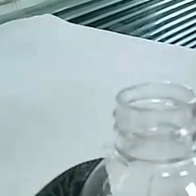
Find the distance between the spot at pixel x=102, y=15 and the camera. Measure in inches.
35.7 in
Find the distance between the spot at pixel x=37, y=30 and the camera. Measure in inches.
28.3 in
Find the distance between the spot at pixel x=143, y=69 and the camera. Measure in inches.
20.7 in
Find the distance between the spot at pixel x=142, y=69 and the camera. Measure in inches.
20.7 in
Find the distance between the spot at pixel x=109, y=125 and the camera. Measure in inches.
16.8 in
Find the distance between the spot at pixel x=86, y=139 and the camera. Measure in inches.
16.1 in
